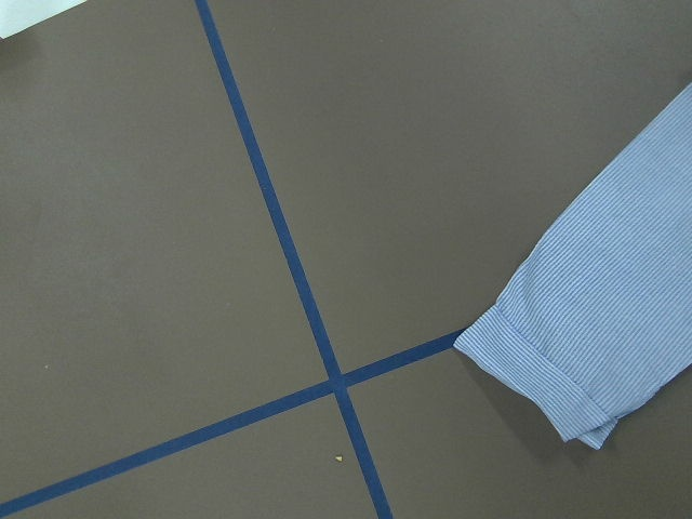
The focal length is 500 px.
Q: So how far away from us is point 71,474 in this picture?
a. 80cm
b. 9cm
c. 18cm
d. 38cm
A: d.
Q: Quick one: depth of point 511,278?
a. 37cm
b. 60cm
c. 99cm
A: a.
Q: Which lies at a shorter distance from the camera: point 151,300 or point 668,468?
a. point 668,468
b. point 151,300
A: a.
Q: Measure the straight-line distance from point 668,468 to point 71,474.
a. 43cm
b. 23cm
c. 152cm
d. 81cm
A: a.
Q: Quick one: depth of point 244,353?
a. 73cm
b. 38cm
A: b.
Q: What's the z-distance of point 437,426 from the camera?
a. 60cm
b. 36cm
A: b.
Q: In this picture, how far from the camera is point 617,346?
a. 14cm
b. 35cm
c. 54cm
d. 22cm
A: b.
Q: how far is it point 437,426 to point 244,353
a. 22cm
b. 15cm
A: b.
